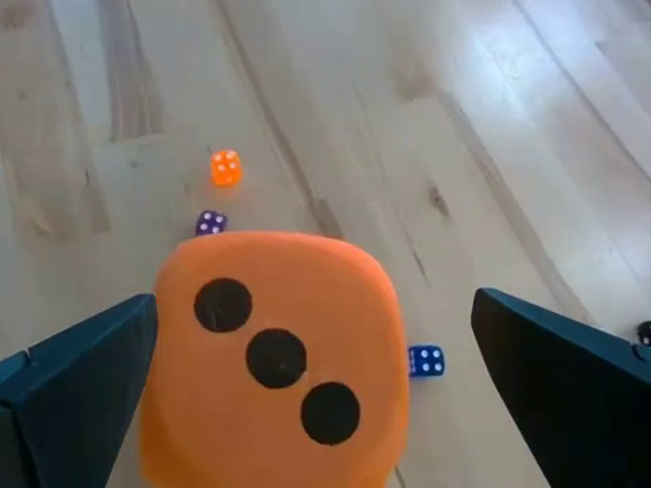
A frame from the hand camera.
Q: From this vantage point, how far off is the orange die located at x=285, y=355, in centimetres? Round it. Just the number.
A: 13
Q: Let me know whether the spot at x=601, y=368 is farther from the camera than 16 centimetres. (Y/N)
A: N
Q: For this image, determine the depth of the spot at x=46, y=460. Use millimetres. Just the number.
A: 62
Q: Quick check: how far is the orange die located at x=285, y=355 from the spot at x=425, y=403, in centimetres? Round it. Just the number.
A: 11
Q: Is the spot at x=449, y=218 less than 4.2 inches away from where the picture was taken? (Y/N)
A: N
